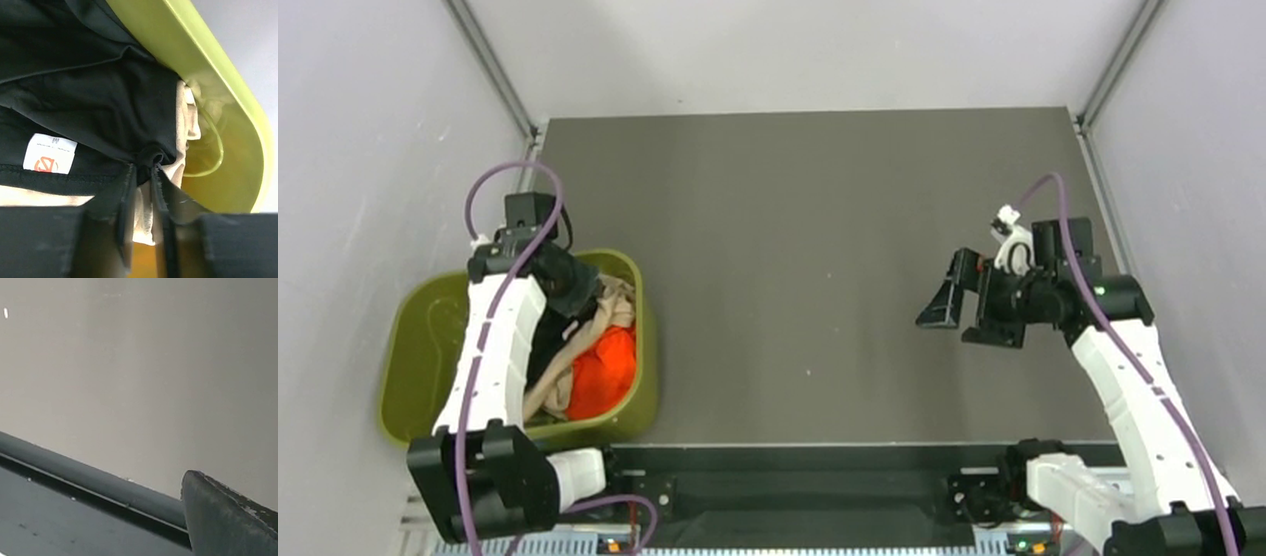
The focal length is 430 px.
**Question:** distance camera point column 173, row 286
Answer in cm. Return JSON.
**Answer:** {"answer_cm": 27.7}

**Question:** how far apart the black base rail seen at column 42, row 481 and point column 41, row 492
Answer in cm. Return JSON.
**Answer:** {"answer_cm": 1.1}

**Question:** Looking at this photo, would you say point column 257, row 406 is nearer to the camera than the black base rail seen at column 42, row 481? Return JSON.
**Answer:** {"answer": true}

**Question:** Is point column 104, row 555 nearer the camera than point column 30, row 305, or is it the reverse? Return JSON.
**Answer:** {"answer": "point column 30, row 305"}

**Question:** How far off is point column 1, row 397 from whoever took this picture? Answer in cm. Return JSON.
**Answer:** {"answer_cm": 38.6}

**Question:** How much distance separates the camera from point column 41, row 492? Answer in cm. Return JSON.
**Answer:** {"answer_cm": 40.3}

